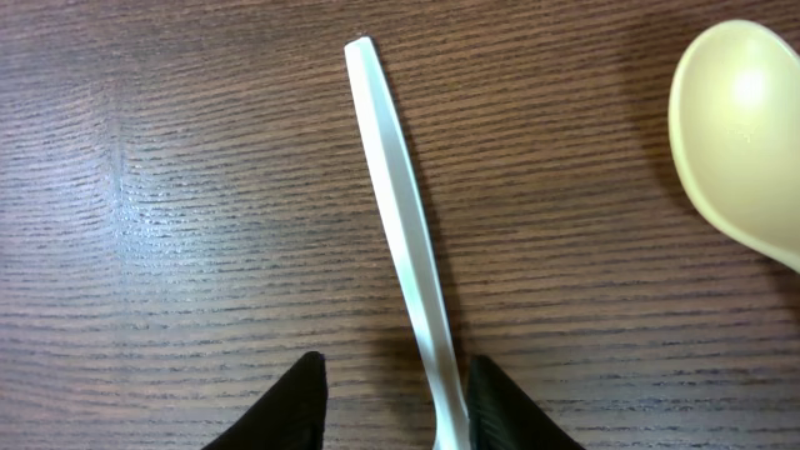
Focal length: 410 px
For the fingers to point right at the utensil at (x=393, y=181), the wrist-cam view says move up.
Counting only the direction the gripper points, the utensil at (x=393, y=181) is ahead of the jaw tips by 2.9 cm.
